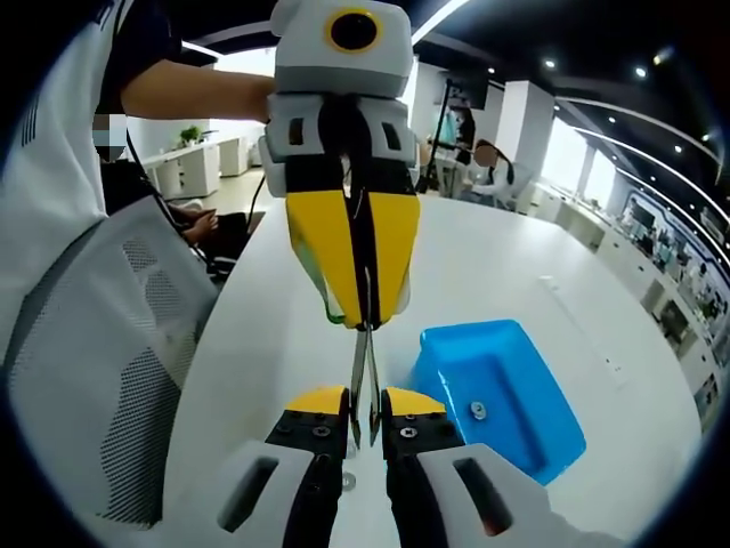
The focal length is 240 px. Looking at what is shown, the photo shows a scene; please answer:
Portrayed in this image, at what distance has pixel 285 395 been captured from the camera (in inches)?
7.48

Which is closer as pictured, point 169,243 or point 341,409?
point 341,409

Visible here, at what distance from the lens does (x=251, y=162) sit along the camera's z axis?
3.733 m

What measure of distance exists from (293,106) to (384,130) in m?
0.050

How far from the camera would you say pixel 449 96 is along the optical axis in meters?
1.429

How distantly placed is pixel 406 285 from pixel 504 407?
0.684 feet

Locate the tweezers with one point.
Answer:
[358,368]

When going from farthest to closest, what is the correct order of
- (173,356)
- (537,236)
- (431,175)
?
1. (431,175)
2. (537,236)
3. (173,356)

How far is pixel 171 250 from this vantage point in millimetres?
217

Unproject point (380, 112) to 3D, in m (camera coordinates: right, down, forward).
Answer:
(0.007, -0.092, 0.110)

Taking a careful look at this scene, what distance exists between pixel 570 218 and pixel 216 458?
10.853 feet

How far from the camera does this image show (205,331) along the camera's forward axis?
0.745ft

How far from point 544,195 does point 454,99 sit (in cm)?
197.4

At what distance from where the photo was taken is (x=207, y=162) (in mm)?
2360

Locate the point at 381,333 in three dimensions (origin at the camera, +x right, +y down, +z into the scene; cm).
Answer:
(1.5, 6.1, 26.6)

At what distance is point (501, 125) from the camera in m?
3.110

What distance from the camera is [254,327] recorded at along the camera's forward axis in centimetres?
24.8

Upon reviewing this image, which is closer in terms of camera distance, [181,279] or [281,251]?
[181,279]
